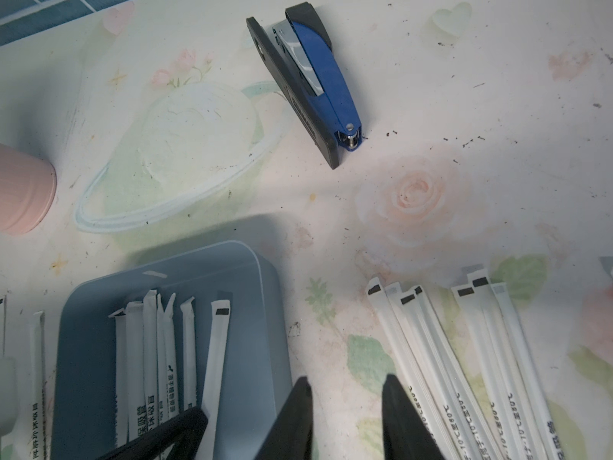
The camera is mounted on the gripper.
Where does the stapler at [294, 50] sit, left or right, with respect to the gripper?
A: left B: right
A
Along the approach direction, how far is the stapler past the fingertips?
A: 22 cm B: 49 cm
A
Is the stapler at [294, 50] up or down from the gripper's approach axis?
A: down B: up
B
